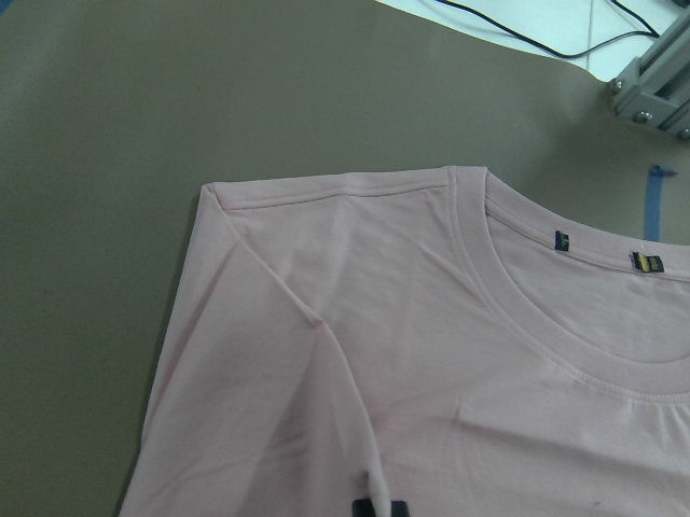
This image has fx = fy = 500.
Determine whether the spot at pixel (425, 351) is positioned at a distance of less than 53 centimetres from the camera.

yes

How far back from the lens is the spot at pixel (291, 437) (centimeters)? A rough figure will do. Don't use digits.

twenty-two centimetres

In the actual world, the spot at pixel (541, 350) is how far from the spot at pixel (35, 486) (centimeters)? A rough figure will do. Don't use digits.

twenty-three centimetres

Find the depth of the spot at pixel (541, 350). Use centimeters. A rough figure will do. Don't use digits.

twenty-five centimetres

